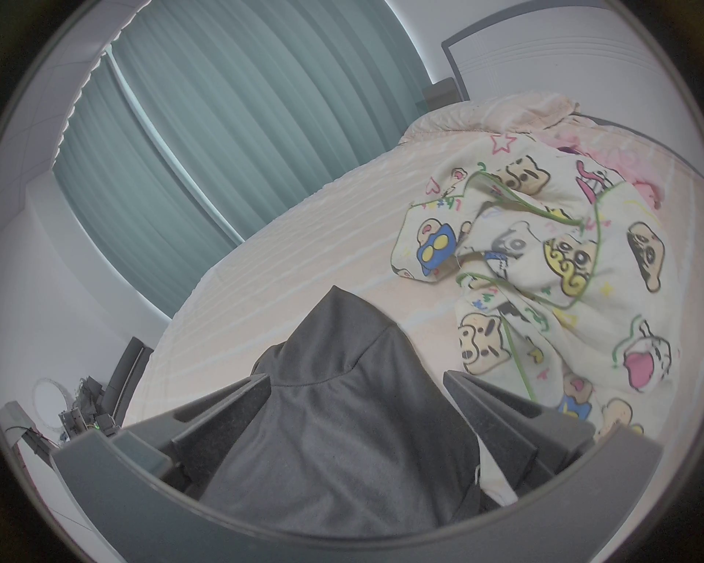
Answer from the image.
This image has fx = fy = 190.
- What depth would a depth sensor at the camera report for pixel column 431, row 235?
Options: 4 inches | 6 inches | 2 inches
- 6 inches
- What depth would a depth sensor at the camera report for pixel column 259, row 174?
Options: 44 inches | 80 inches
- 44 inches
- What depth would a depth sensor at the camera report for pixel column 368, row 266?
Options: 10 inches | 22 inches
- 10 inches
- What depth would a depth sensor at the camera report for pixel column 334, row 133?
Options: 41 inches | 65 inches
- 41 inches
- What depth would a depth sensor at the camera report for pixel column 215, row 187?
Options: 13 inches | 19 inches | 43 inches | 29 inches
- 43 inches
